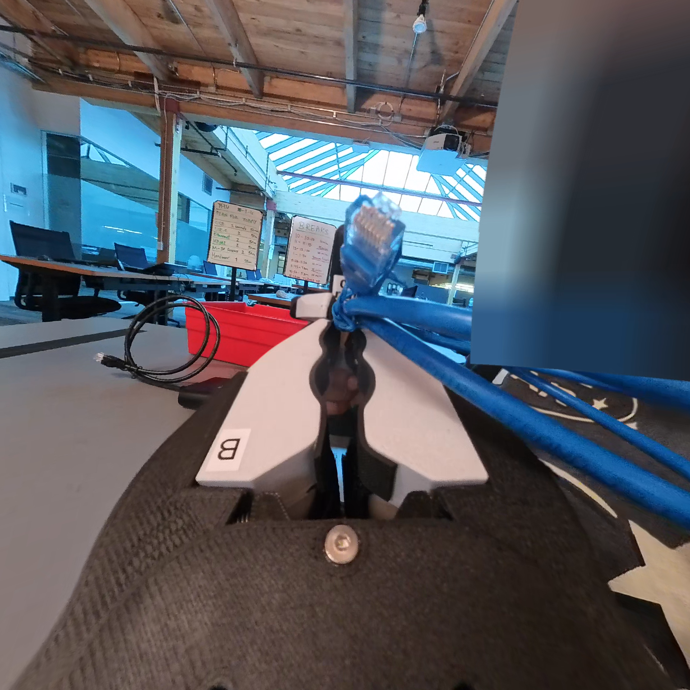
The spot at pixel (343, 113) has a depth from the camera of 386 cm.
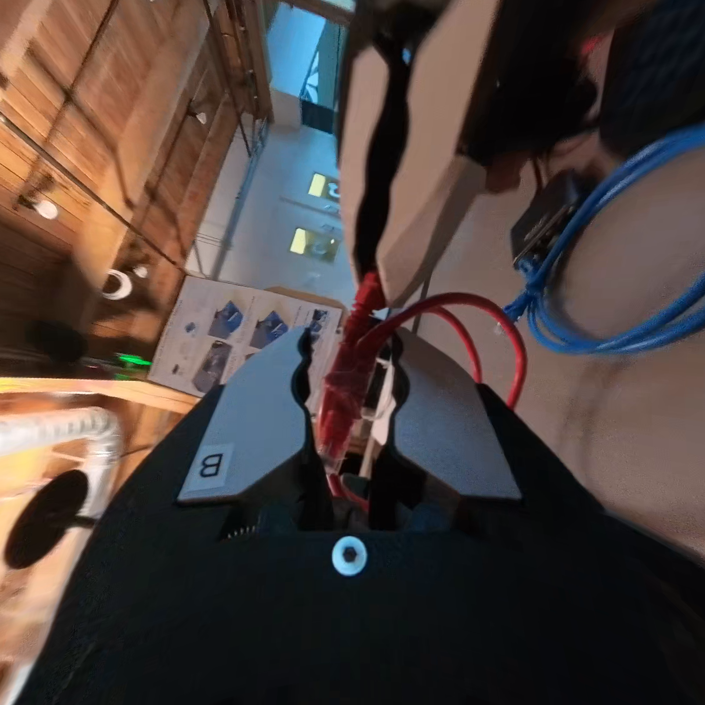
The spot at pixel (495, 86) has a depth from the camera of 7 cm.
